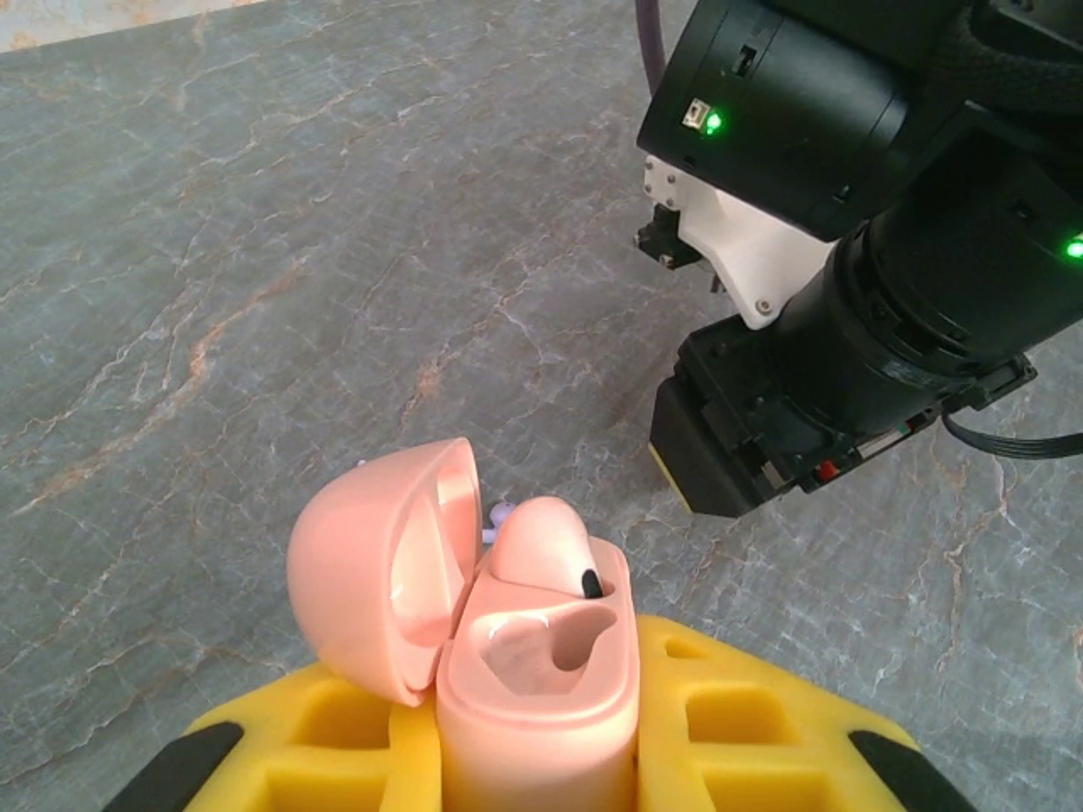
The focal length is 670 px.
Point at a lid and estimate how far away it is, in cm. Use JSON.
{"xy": [384, 545], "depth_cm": 6.4}
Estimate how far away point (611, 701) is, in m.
0.060
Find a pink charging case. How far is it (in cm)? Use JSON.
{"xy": [403, 609], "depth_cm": 6.8}
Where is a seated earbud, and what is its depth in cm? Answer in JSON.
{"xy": [544, 542], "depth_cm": 8.2}
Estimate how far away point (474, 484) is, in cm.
9.7
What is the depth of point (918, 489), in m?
0.349
